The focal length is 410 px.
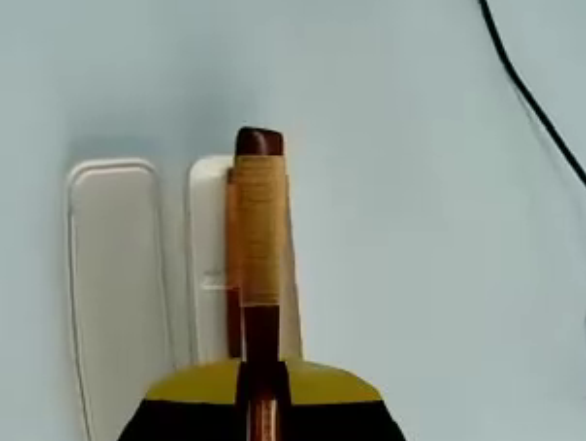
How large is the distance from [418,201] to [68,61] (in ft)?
0.788

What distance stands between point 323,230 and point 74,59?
18.6 cm

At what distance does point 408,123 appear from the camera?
0.268 m

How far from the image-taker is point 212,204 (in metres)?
0.210

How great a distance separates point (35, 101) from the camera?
0.202m

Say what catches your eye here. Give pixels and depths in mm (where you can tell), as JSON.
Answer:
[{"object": "lid", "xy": [117, 307], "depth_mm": 194}, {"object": "tray", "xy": [202, 234], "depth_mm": 206}, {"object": "brown wooden utensil", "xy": [257, 222], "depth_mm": 124}, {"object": "black cable", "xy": [569, 154]}]

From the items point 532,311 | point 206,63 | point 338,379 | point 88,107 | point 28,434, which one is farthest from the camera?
point 532,311

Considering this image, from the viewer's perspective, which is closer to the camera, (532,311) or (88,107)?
(88,107)

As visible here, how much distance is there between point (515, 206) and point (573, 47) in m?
0.260

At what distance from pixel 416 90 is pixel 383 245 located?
118 millimetres

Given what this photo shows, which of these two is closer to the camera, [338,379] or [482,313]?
[338,379]

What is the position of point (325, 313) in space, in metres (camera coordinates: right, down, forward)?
(0.018, 0.052, 0.225)

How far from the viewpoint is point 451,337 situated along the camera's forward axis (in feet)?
0.800

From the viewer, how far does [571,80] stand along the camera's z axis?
347 millimetres

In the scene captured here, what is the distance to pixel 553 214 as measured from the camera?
293 millimetres

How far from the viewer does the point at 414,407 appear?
0.747 ft

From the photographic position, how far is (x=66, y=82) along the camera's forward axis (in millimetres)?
210

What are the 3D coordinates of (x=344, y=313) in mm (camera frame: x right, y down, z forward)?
(30, 53, 228)
